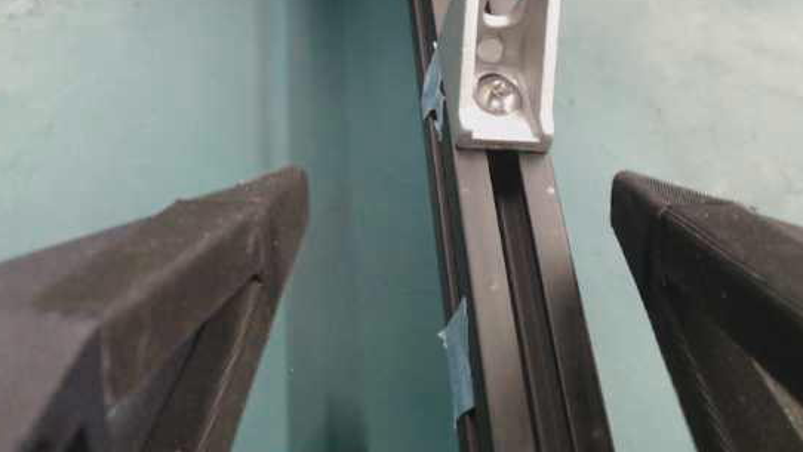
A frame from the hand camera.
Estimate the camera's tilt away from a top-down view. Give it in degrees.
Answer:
37
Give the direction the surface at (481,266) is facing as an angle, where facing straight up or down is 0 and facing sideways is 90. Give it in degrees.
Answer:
1
